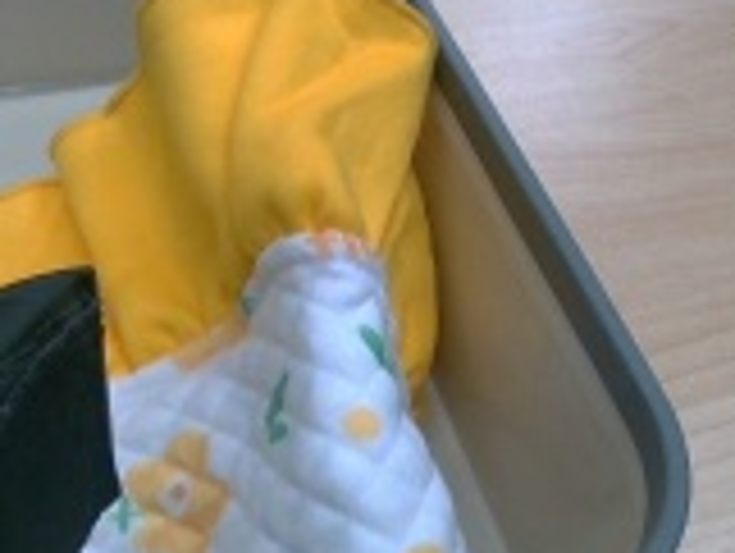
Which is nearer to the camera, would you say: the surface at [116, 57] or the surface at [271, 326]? surface at [271, 326]
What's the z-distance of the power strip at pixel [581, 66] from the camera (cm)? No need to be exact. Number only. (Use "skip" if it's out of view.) skip
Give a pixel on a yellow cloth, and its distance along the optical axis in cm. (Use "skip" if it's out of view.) [257, 153], 21 centimetres
